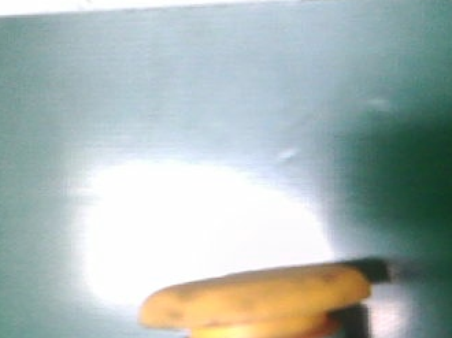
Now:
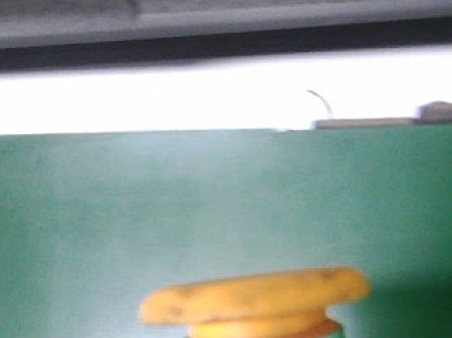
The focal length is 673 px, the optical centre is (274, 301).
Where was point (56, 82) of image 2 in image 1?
out of view
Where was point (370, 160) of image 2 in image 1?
[413, 52]
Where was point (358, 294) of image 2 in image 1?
moved
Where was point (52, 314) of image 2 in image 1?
out of view
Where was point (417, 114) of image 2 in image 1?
out of view
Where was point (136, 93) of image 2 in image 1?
out of view
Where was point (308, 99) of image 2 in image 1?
out of view
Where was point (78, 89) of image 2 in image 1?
out of view
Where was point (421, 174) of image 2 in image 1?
out of view
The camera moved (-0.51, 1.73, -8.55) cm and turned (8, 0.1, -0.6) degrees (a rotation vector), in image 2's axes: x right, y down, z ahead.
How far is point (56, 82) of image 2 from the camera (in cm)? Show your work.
In image 1: out of view, so can't triangulate
Depth by eye ≈ 29.1 cm
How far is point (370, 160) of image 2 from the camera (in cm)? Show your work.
In image 1: (413, 52)
Lens distortion: small
Corrected for the turn = (413, 52) rotated by (-8, -0.1, 0.6) degrees = (408, 156)
Shift in x = 408 - 370 = 38 px
Pixels from centre = 408 - 274 = 134 px
Depth = (focal length × move right - pixels from centre × move ahead) / shift = (673 × (-0.51) - 134 × (-8.55)) / 38 = (-343.23 - (-1145.7)) / 38 = 802.47 / 38 = 21.1 cm
